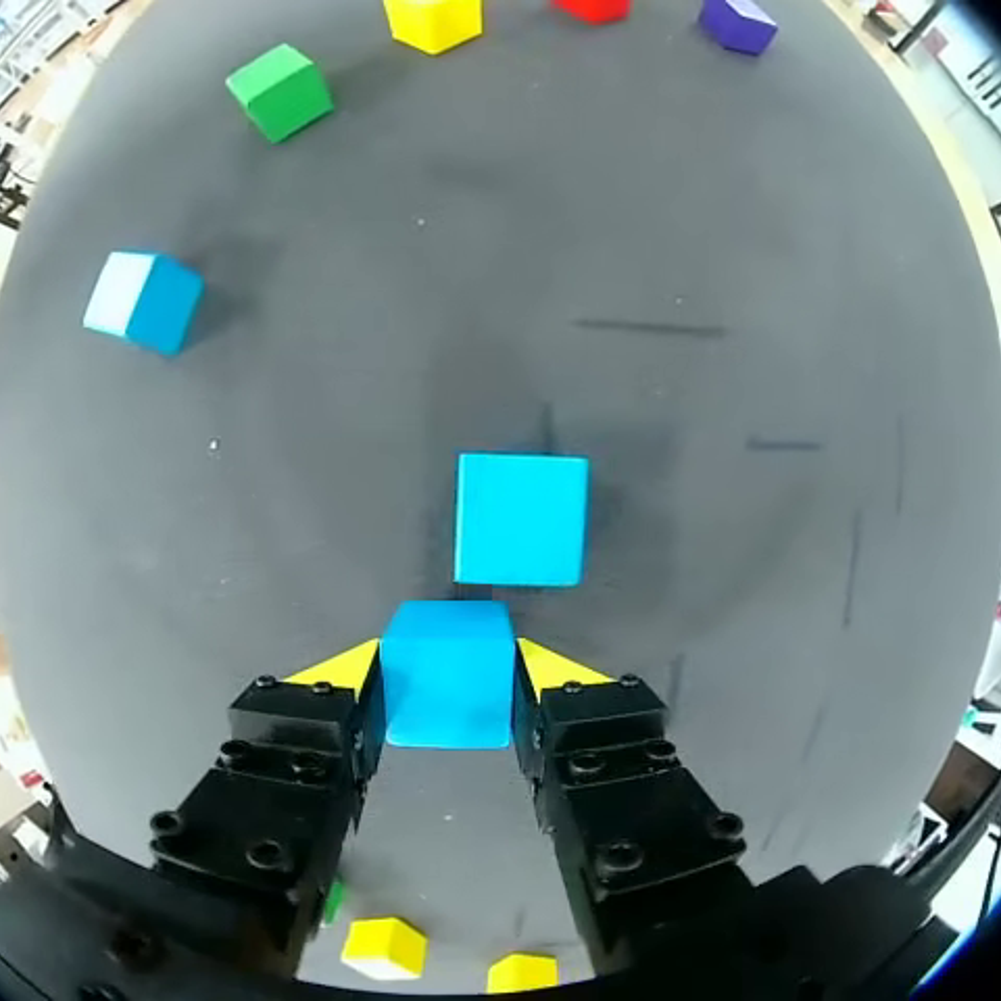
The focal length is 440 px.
- range to the blue cube at (522,505): 9.6 cm
- breadth of the blue cube at (522,505): 2.8 cm
